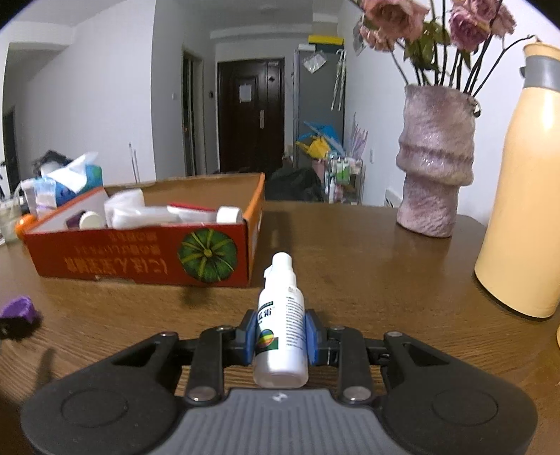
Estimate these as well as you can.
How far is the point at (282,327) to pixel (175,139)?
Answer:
Straight line: 330.9 cm.
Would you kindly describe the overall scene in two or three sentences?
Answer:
A white bottle stands on a dark wooden table, with the black gripper reaching in from the bottom of the view. Behind it are a brown box with a leaf design holding white items, a textured vase of pinkish flowers and a tall pale orange object. Further back is a room with white walls and a dark door.
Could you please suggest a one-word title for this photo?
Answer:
Tabletop
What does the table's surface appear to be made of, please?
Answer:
Dark brown wood
